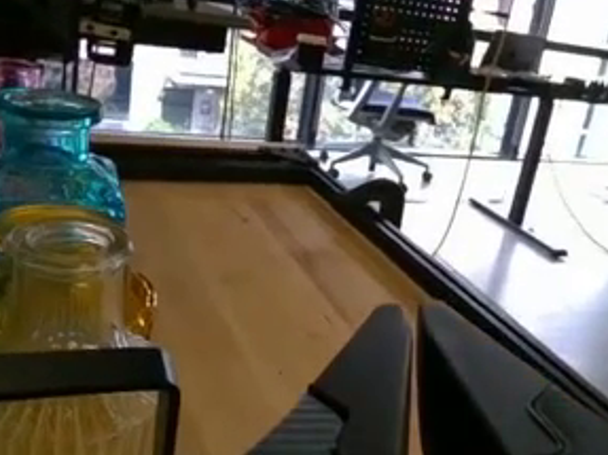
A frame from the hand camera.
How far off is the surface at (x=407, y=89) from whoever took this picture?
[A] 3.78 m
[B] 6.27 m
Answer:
[A] 3.78 m
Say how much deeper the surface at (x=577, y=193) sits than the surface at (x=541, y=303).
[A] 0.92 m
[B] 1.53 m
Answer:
[B] 1.53 m
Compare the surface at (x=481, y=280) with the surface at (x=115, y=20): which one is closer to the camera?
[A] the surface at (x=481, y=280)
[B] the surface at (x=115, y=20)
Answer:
[B] the surface at (x=115, y=20)
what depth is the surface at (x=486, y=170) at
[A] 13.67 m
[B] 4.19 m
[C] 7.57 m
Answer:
[B] 4.19 m
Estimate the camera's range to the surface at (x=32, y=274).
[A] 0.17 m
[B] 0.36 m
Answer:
[A] 0.17 m
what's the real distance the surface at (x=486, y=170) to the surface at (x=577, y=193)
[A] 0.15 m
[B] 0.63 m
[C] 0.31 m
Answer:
[B] 0.63 m
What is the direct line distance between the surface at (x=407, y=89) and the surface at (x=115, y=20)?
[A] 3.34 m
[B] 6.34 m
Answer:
[A] 3.34 m
